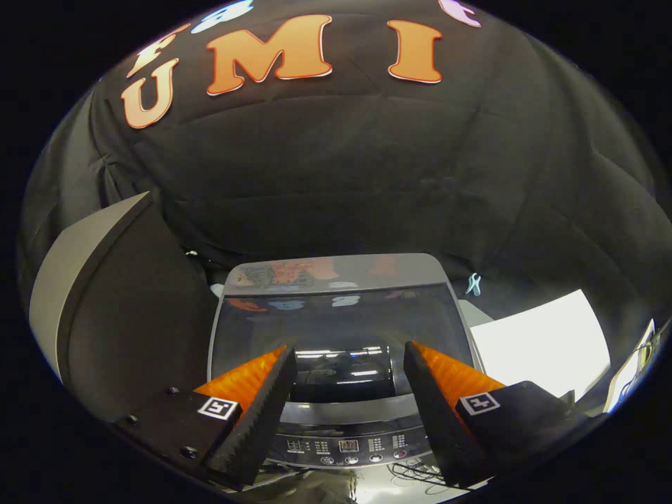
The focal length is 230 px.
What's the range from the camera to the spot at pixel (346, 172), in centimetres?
Roughly 68.4 cm from the viewpoint.
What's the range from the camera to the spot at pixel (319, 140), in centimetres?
Roughly 60.6 cm from the viewpoint.
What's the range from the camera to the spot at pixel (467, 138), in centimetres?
Roughly 55.3 cm from the viewpoint.
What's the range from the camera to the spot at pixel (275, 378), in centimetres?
Roughly 10.5 cm from the viewpoint.
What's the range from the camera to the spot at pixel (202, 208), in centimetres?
Roughly 81.2 cm from the viewpoint.
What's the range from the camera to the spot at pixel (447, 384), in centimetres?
Roughly 8.4 cm from the viewpoint.
